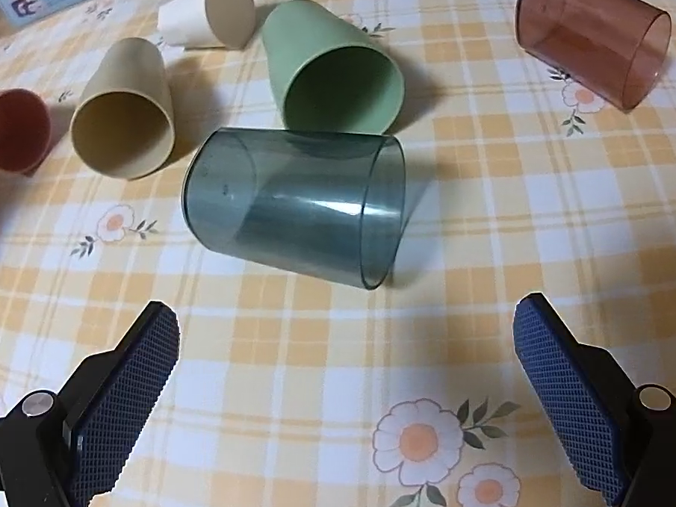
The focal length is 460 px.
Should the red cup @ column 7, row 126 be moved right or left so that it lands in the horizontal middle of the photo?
right
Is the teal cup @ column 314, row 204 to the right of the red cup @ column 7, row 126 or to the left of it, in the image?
right
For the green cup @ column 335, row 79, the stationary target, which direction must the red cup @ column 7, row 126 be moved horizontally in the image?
right
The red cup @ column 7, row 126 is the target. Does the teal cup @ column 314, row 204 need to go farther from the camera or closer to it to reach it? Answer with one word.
farther
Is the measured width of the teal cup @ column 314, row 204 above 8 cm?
no
